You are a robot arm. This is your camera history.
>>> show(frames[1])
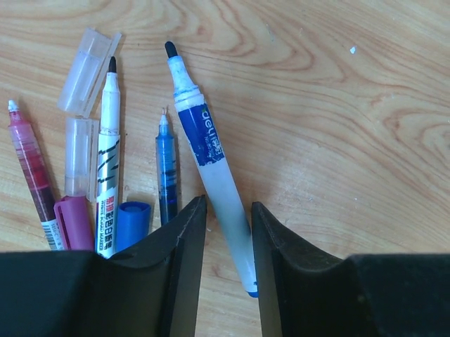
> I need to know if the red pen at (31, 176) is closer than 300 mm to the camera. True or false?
True.
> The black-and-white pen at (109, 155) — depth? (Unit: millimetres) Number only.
135
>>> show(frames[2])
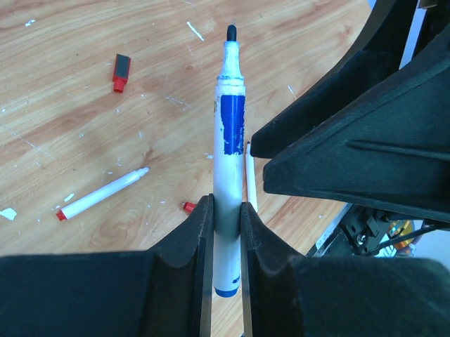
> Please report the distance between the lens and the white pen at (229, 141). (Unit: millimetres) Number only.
128
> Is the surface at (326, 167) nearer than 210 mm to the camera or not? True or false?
True.
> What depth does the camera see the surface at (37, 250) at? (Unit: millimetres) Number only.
210
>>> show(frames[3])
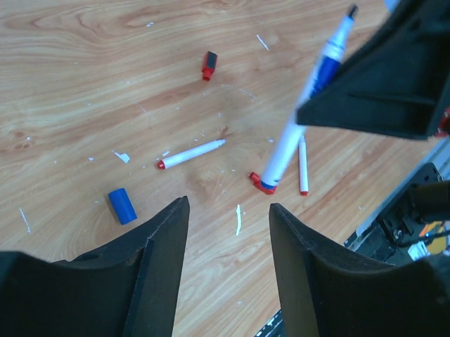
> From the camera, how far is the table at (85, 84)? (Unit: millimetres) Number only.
262
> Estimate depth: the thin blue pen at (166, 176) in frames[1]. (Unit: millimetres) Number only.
139
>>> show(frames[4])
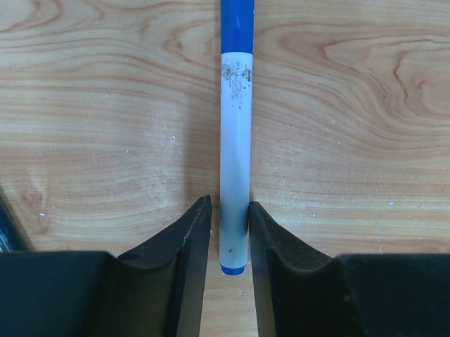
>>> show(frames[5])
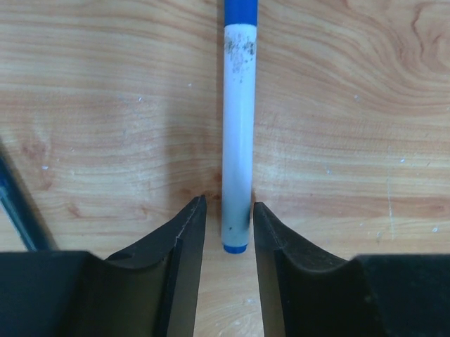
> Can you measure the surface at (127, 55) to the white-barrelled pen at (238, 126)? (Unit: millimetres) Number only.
62
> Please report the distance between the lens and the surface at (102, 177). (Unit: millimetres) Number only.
142
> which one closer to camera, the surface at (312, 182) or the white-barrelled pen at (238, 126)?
white-barrelled pen at (238, 126)
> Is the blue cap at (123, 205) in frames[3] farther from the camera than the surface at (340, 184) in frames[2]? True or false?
True.
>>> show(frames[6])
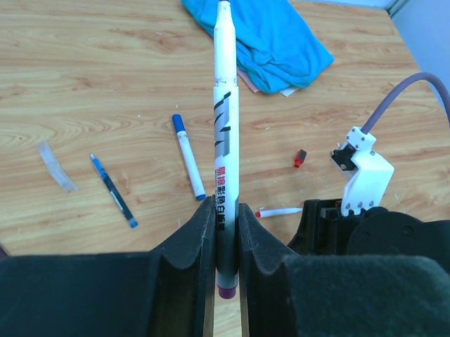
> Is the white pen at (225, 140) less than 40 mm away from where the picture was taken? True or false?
False.
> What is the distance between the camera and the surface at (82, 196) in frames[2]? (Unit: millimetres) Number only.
231
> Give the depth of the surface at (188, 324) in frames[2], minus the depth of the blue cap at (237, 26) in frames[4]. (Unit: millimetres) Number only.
-53
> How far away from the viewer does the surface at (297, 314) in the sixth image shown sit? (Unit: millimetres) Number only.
33
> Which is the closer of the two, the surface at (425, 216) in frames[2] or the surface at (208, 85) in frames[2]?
surface at (425, 216) in frames[2]
